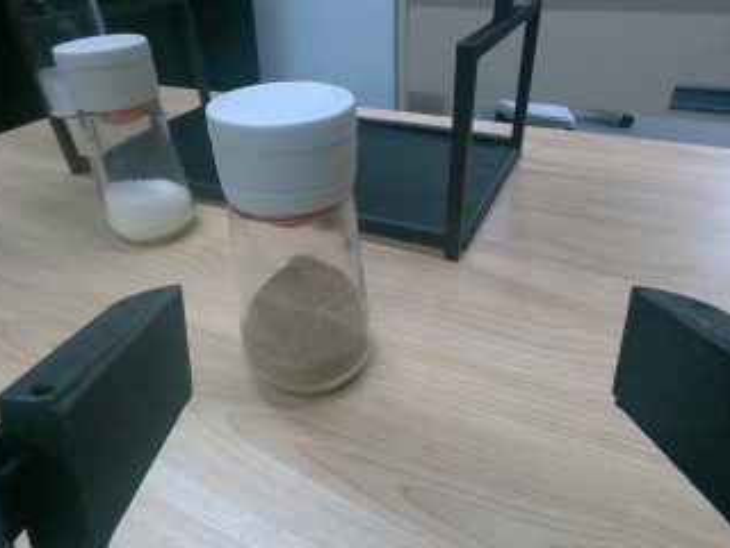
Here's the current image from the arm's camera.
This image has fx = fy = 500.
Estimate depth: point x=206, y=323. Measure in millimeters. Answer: about 340 mm
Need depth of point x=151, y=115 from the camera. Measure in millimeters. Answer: about 389 mm
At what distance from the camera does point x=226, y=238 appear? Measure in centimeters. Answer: about 43.2 cm
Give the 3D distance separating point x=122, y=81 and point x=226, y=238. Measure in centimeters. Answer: about 14.4 cm
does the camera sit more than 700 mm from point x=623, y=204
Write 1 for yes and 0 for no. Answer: 0
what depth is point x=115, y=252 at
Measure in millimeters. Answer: about 414 mm
